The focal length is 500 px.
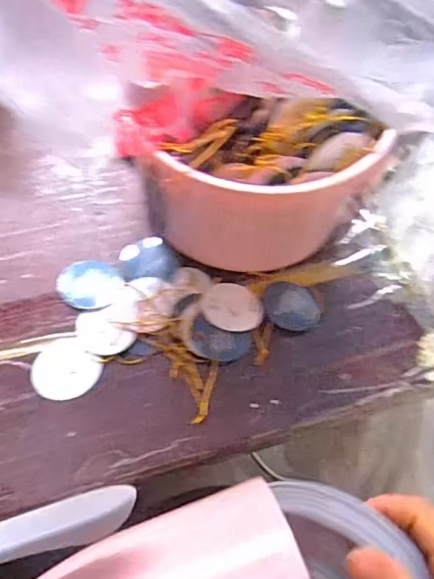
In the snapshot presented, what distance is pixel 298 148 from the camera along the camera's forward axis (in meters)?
0.358

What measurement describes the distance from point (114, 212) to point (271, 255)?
0.157 m

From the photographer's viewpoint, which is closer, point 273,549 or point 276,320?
point 273,549

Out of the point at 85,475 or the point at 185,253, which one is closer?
the point at 85,475

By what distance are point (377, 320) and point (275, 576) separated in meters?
0.256

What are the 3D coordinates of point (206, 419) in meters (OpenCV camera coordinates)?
(-0.008, 0.103, 0.393)

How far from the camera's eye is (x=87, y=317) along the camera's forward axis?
42.9cm

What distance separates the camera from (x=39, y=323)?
0.426 metres

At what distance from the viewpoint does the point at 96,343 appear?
1.370ft

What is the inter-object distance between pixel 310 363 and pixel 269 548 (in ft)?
0.599

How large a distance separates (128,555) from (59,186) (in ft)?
1.133

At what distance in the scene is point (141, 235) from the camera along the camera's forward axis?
0.472 metres

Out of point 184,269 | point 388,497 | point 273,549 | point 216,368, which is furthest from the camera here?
point 184,269

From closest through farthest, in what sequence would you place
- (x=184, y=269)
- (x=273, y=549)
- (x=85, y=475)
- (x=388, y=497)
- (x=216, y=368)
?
(x=273, y=549), (x=388, y=497), (x=85, y=475), (x=216, y=368), (x=184, y=269)

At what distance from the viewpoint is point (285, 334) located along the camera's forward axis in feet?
1.423

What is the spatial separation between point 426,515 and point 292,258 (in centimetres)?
24.8

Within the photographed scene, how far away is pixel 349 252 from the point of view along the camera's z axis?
484mm

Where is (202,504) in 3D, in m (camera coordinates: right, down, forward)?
(-0.009, 0.133, 0.305)

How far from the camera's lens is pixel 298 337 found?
43.4 cm

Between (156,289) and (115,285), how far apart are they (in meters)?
0.036

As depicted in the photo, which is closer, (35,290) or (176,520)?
(176,520)

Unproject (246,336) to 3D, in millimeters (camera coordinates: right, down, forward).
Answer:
(25, 40, 429)

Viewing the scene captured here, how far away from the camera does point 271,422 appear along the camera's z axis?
397 mm
